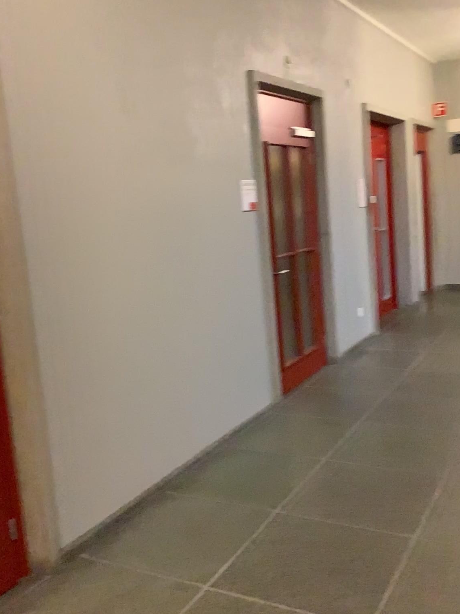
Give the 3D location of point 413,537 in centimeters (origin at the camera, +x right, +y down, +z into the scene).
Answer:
(82, 102, 287)

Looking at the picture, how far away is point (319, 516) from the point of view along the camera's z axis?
3.13 meters

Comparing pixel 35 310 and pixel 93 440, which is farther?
pixel 93 440

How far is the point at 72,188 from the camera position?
9.99ft

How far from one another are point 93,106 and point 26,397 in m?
1.44

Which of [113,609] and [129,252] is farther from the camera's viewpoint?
[129,252]

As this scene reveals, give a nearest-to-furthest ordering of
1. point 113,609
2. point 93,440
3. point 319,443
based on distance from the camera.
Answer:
point 113,609, point 93,440, point 319,443

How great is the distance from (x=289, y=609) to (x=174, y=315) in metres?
1.85

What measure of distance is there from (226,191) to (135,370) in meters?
1.51

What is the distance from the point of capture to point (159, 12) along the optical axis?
143 inches

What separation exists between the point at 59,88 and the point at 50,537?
202cm

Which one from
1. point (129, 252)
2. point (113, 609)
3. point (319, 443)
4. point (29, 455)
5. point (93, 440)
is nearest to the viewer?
point (113, 609)

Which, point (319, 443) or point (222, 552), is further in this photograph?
point (319, 443)

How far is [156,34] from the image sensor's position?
3.60m

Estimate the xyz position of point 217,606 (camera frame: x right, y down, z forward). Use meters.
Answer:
(-0.05, 1.14, 2.50)

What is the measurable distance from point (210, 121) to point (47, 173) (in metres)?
1.56

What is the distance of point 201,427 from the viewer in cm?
408

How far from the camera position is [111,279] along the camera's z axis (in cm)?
331

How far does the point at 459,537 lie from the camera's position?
2840 millimetres

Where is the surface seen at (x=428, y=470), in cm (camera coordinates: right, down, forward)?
(109, 89, 352)

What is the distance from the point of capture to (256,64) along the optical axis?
4.70m

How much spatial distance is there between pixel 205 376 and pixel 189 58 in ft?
6.52

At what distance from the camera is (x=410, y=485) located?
133 inches
